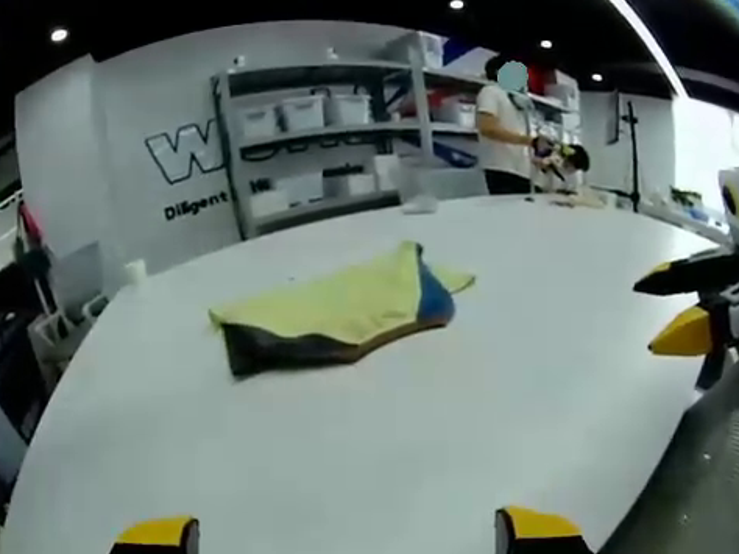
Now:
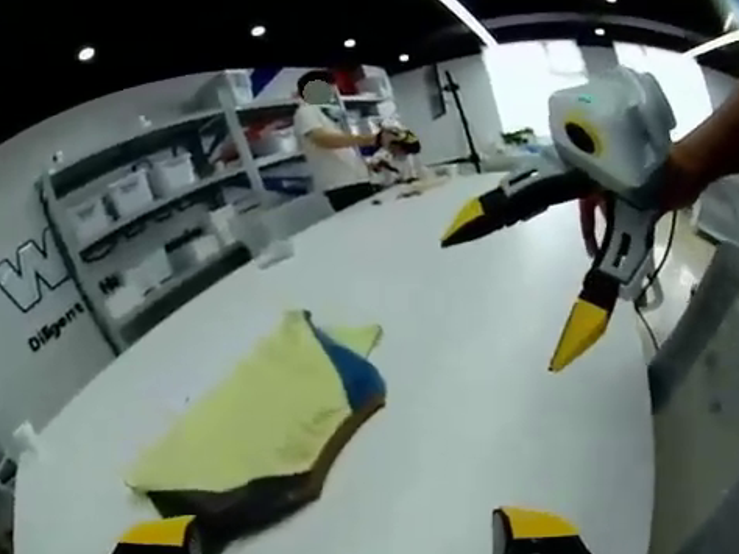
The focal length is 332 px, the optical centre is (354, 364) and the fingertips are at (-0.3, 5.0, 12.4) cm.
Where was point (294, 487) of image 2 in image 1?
[340, 350]
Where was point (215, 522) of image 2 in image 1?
[264, 351]
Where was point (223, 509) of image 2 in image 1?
[275, 343]
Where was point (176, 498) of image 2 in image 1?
[243, 331]
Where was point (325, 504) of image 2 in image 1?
[360, 372]
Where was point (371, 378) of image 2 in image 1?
[445, 305]
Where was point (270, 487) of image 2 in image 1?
[321, 343]
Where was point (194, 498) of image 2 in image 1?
[257, 334]
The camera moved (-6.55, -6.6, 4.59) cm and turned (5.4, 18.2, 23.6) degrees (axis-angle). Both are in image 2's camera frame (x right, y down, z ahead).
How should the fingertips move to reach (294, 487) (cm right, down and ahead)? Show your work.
Same point in image 1: (340, 350)
Lens distortion: too large to triangulate
Depth ≈ 28.2 cm
Right of the camera ≈ -5.4 cm
Down from the camera ≈ 11.1 cm
Offset = (right, down, depth) − fingertips = (-5.4, 11.1, 28.2) − (-0.3, 5.0, 12.4) = (-5.1, 6.1, 15.8) cm
Would the fingertips close on that exact spot? no
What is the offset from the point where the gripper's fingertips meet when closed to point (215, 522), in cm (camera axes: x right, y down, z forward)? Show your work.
Same point in image 1: (264, 351)
Lens distortion: too large to triangulate
Depth ≈ 26.2 cm
Right of the camera ≈ -12.8 cm
Down from the camera ≈ 14.5 cm
Offset = (right, down, depth) − fingertips = (-12.8, 14.5, 26.2) − (-0.3, 5.0, 12.4) = (-12.5, 9.5, 13.8) cm
Would the fingertips close on that exact spot? no
